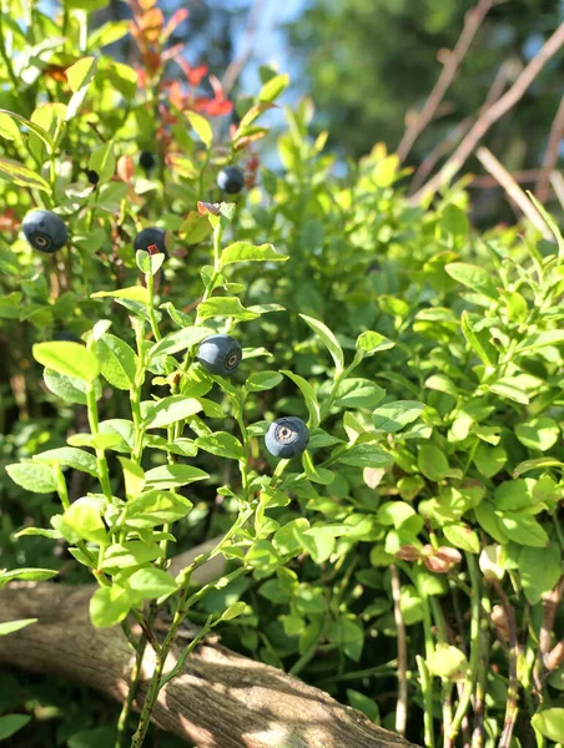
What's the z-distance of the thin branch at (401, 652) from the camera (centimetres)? 22.6
